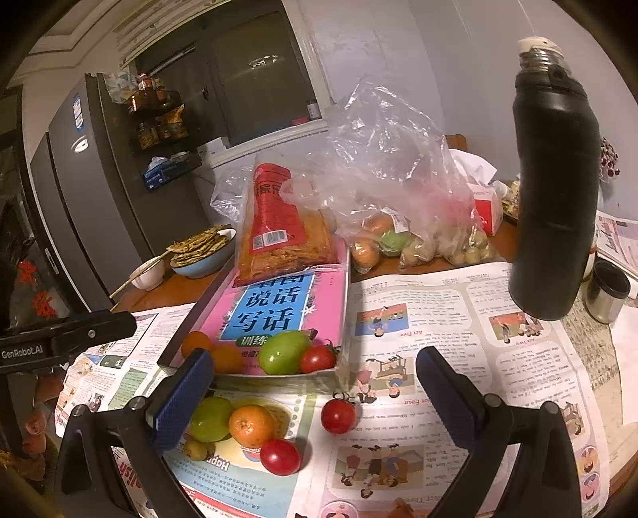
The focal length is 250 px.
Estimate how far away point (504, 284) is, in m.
0.252
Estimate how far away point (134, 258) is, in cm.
85.9
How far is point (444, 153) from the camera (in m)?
0.240
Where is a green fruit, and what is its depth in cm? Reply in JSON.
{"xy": [282, 351], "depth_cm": 20.6}
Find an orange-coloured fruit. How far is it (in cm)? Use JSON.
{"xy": [251, 423], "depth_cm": 16.6}
